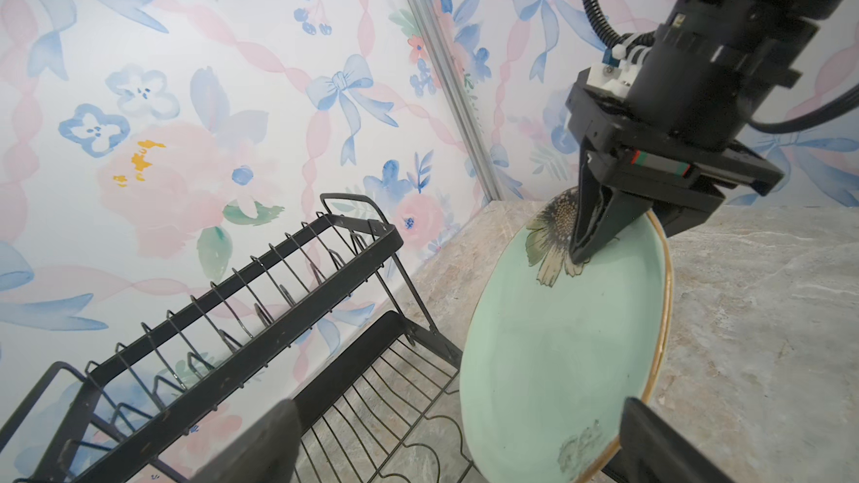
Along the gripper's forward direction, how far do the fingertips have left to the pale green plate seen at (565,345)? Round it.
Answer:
Close to 4 in.
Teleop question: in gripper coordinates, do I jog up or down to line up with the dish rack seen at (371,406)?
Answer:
In the gripper's frame, pointing straight at the dish rack seen at (371,406) requires the gripper to move down.
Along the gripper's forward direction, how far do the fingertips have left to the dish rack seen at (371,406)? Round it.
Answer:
Close to 10 in.
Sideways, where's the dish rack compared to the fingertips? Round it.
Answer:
Roughly 5 in to the left for the dish rack.
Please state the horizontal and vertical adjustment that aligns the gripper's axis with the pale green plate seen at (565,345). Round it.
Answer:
Aligning the claw with the pale green plate seen at (565,345) in the end effector's frame takes 3 in to the right and 3 in down.
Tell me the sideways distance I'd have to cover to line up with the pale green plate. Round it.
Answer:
About 3 in to the right.
